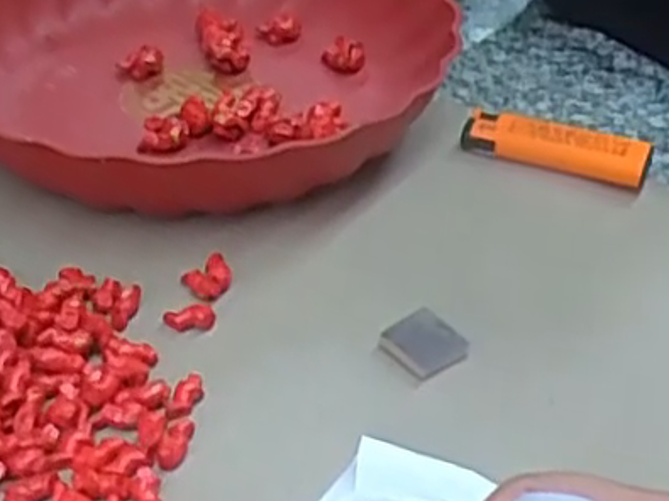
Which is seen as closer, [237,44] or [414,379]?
[414,379]

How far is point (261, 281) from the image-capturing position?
1.348ft

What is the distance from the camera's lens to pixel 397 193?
1.506 ft

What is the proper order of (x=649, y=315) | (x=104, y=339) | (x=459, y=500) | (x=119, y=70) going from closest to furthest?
(x=459, y=500), (x=104, y=339), (x=649, y=315), (x=119, y=70)

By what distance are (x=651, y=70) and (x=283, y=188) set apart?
23.7 cm

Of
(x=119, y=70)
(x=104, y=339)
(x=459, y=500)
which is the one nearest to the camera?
(x=459, y=500)

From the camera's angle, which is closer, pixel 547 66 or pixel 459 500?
pixel 459 500

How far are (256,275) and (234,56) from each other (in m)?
0.162

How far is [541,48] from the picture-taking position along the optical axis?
0.576 m

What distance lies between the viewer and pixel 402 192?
461mm

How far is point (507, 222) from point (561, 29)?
185mm

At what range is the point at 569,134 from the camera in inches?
18.87

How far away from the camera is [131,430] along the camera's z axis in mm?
350

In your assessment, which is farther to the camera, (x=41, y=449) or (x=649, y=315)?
(x=649, y=315)

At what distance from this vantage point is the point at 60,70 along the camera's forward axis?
53.7 cm

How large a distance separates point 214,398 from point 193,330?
0.106ft

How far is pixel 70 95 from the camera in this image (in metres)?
0.522

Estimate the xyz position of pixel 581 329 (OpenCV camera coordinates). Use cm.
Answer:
(9.2, 2.9, 40.5)

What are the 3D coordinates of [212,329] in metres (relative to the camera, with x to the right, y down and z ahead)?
(-0.045, 0.029, 0.388)

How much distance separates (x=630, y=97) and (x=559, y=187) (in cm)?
9.8

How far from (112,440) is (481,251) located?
17.2cm

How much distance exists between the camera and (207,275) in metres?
0.405

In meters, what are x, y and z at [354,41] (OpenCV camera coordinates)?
(0.011, -0.108, 0.544)
